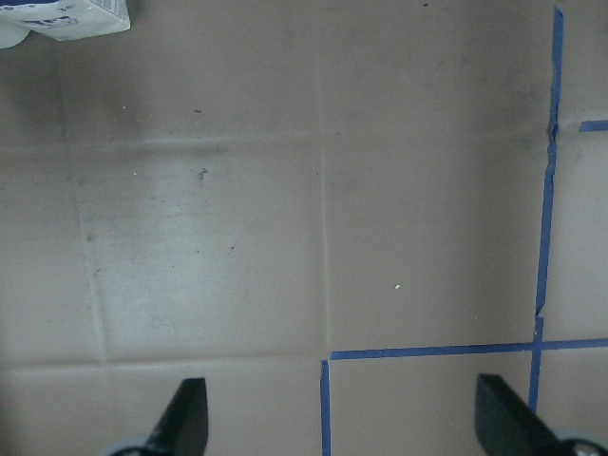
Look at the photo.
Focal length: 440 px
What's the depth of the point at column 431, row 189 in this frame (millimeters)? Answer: about 445 mm
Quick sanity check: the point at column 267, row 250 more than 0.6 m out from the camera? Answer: no
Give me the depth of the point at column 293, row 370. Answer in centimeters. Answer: about 48.8 cm
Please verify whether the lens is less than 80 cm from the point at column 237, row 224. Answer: yes
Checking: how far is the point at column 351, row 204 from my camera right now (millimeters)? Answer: about 448 mm
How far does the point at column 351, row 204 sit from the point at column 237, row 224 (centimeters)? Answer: about 11.8 cm
